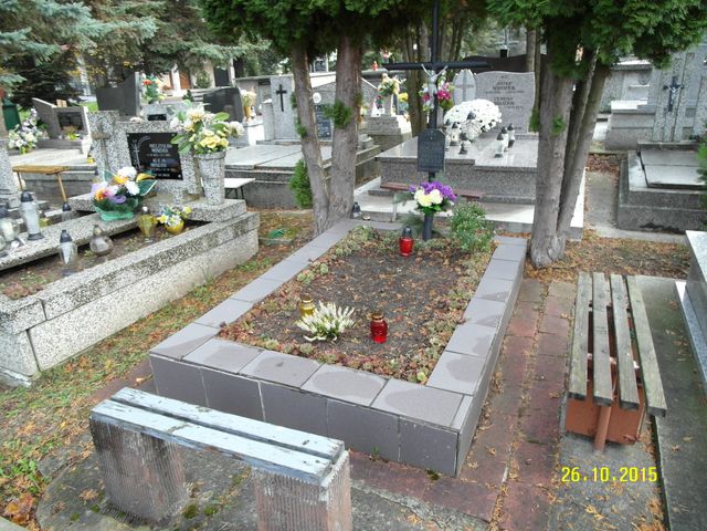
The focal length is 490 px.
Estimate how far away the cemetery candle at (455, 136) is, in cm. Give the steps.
Edge pixels: (455, 123), (453, 146)
True size ≈ 27.3 cm
Size in pixels = √((455 − 453)² + (146 − 123)²) = 23 px
Distance = focal length × true size / size in pixels = 490 × 27.3 / 23 = 581.6 cm
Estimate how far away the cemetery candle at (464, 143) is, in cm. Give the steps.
Edge pixels: (463, 132), (463, 154)
True size ≈ 23.6 cm
Size in pixels = 154 − 132 = 22 px
Distance = focal length × true size / size in pixels = 490 × 23.6 / 22 = 525.6 cm
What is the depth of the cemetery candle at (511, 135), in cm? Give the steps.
Edge pixels: (511, 124), (511, 148)
True size ≈ 27.3 cm
Size in pixels = 148 − 124 = 24 px
Distance = focal length × true size / size in pixels = 490 × 27.3 / 24 = 557.4 cm
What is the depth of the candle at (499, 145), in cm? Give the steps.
Edge pixels: (502, 132), (499, 157)
True size ≈ 27.2 cm
Size in pixels = √((502 − 499)² + (157 − 132)²) = 25 px
Distance = focal length × true size / size in pixels = 490 × 27.2 / 25 = 533.1 cm
